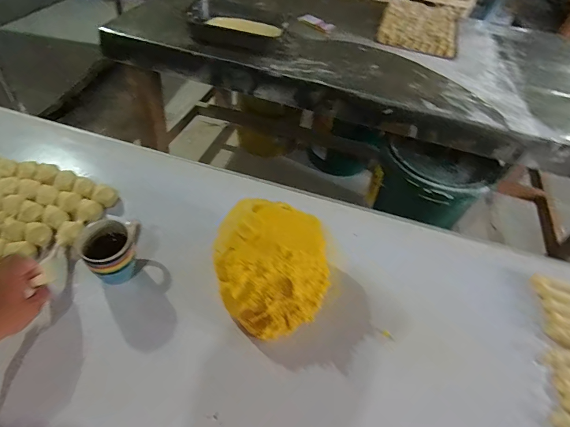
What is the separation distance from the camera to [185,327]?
0.606m

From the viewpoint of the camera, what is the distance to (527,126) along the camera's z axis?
1194 mm

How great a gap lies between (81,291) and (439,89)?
1.311 m

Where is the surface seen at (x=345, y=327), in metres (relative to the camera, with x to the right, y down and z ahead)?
(0.104, 0.200, 0.631)

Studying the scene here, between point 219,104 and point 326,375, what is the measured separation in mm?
1828

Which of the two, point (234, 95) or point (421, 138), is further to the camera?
point (234, 95)

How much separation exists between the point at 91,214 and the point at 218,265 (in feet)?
1.071

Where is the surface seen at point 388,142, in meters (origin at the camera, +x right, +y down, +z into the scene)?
(0.412, -0.284, 1.426)

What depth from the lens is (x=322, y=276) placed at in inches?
24.42

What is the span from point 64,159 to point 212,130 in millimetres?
1339

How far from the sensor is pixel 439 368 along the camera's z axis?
625 millimetres

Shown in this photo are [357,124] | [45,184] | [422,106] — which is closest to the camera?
[45,184]

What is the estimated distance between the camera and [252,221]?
589mm

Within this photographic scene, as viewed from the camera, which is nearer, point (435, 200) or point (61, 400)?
point (61, 400)

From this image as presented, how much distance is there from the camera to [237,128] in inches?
86.95

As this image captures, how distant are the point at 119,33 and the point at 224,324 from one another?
3.960ft

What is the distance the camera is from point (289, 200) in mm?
856

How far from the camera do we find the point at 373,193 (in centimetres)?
153.4

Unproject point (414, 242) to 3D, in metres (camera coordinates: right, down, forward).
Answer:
(0.273, 0.060, 0.767)

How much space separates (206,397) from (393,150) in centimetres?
116.7

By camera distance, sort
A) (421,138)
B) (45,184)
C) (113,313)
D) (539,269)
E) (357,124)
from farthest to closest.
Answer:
(357,124), (421,138), (539,269), (45,184), (113,313)

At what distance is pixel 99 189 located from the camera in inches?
28.72
